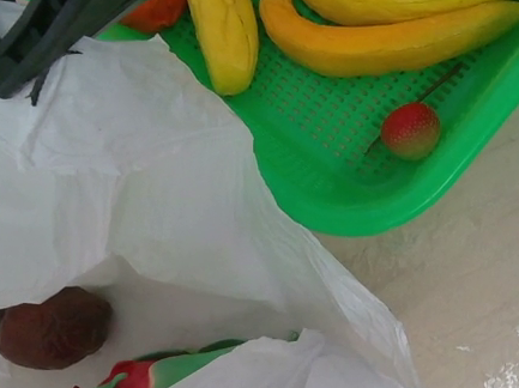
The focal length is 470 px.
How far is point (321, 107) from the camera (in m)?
0.350
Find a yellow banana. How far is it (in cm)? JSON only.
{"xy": [217, 0], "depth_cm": 33.3}
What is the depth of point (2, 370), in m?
0.414
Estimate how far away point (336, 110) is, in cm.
34.7
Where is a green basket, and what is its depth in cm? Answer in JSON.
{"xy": [313, 123], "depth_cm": 35.2}
